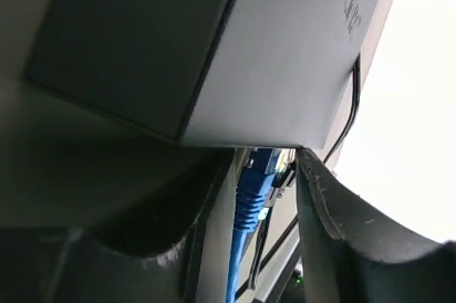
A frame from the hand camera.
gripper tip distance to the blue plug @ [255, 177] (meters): 0.011
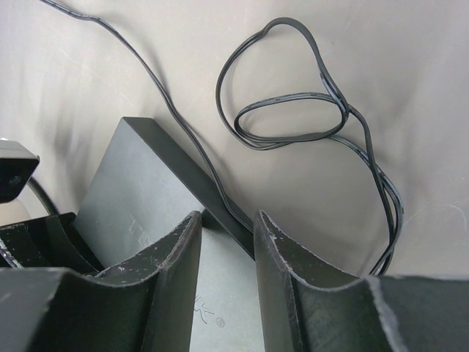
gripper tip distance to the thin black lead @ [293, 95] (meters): 0.070
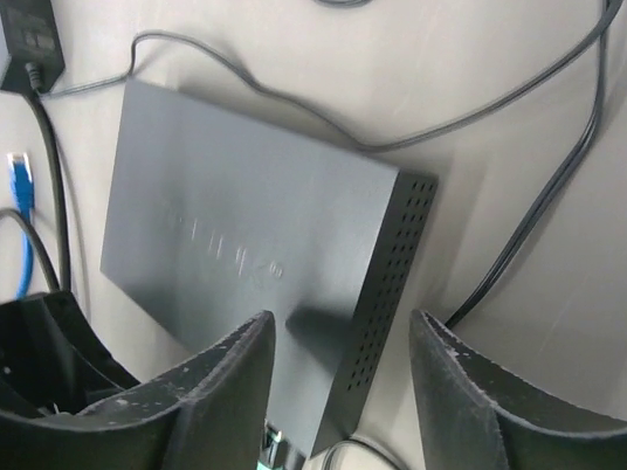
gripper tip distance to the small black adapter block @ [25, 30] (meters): 0.310
